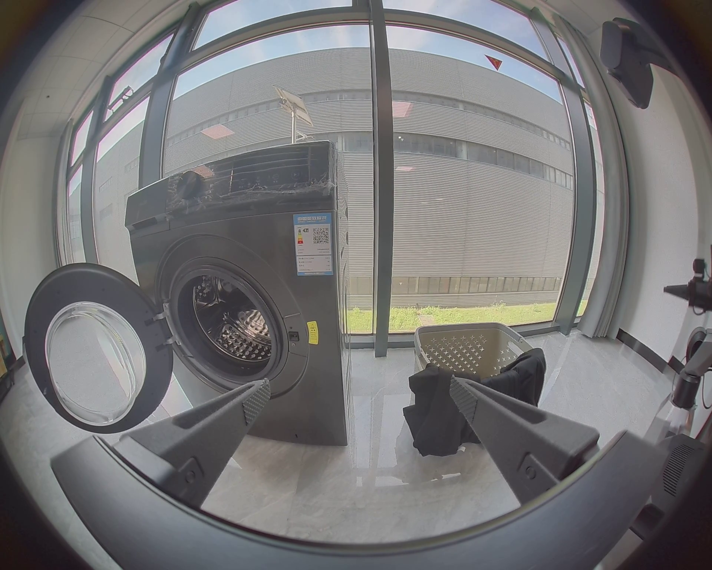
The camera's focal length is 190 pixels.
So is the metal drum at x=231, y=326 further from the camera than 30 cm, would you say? yes
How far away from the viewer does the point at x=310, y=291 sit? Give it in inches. 14.0 in
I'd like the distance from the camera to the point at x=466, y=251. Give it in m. 0.983 m
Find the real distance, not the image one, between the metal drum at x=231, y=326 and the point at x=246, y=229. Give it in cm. 44.0 cm
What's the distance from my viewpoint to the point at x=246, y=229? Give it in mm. 319 mm
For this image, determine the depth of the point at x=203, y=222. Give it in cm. 31.2 cm
